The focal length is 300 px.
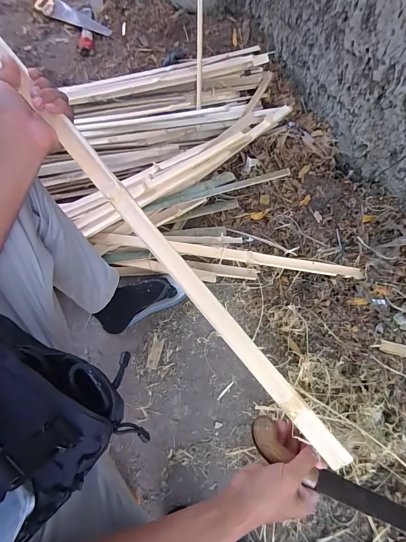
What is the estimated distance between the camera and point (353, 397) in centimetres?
65.1

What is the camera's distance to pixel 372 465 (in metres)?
0.600

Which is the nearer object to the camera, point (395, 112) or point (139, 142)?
point (395, 112)

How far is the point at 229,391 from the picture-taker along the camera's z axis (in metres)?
0.731

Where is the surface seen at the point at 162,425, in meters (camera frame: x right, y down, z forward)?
(-0.099, 0.383, 0.687)

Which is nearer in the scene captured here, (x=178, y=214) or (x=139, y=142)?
(x=178, y=214)

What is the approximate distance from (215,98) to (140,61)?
0.385 meters

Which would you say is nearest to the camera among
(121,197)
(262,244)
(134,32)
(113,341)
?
(121,197)

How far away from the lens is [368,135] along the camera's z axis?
35.94 inches

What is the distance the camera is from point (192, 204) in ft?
2.990

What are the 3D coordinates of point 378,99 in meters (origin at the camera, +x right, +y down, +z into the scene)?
(0.472, -0.447, 0.843)

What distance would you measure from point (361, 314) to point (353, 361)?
12.9cm

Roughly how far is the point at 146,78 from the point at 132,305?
839 mm

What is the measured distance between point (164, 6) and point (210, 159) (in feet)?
2.678

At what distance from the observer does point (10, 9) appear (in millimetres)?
1586

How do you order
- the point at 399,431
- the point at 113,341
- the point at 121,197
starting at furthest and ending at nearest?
the point at 113,341
the point at 399,431
the point at 121,197

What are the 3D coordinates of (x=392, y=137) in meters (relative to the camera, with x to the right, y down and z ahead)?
(0.518, -0.351, 0.846)

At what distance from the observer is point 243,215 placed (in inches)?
37.18

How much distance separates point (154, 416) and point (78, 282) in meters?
0.367

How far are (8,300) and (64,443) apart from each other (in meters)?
0.251

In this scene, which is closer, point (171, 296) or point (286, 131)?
point (171, 296)

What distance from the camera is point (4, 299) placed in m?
0.428

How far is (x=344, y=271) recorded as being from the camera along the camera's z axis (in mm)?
805
